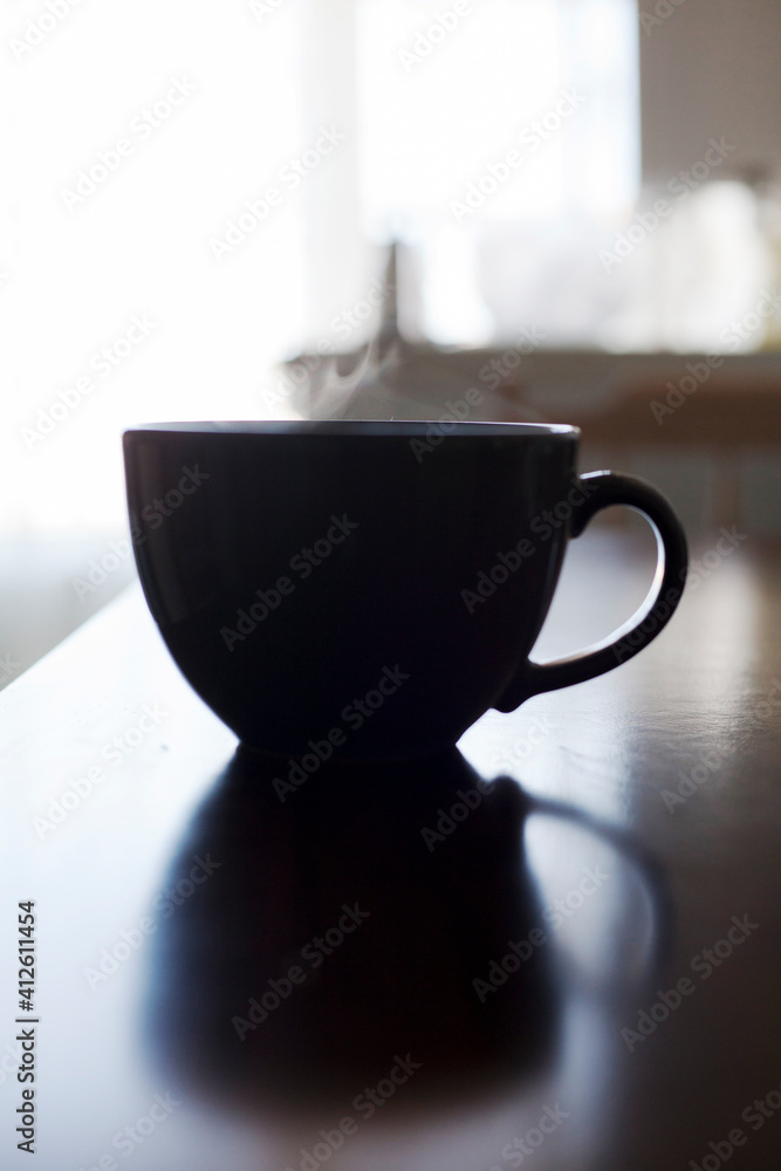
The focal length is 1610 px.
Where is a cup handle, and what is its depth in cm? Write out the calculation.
Pixel: (649, 608)
Opposite edges: (511, 711), (660, 493)
Apparent span = √((660 − 511)² + (711 − 493)²) = 264 px
Actual span ≈ 6.5 cm
Depth = focal length × actual span ÷ apparent span = 1610 × 6.5 ÷ 264 = 39.6 cm
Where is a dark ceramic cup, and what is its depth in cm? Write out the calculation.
Pixel: (372, 572)
Opposite edges: (138, 567), (682, 576)
Apparent span = √((682 − 138)² + (576 − 567)²) = 544 px
Actual span ≈ 12.0 cm
Depth = focal length × actual span ÷ apparent span = 1610 × 12.0 ÷ 544 = 35.5 cm
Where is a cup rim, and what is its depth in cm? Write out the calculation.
Pixel: (358, 426)
Opposite edges: (127, 430), (576, 430)
Apparent span = 576 − 127 = 449 px
Actual span ≈ 11.3 cm
Depth = focal length × actual span ÷ apparent span = 1610 × 11.3 ÷ 449 = 40.5 cm
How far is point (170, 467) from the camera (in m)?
0.356
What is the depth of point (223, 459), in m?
0.349
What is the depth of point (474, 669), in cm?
36.5
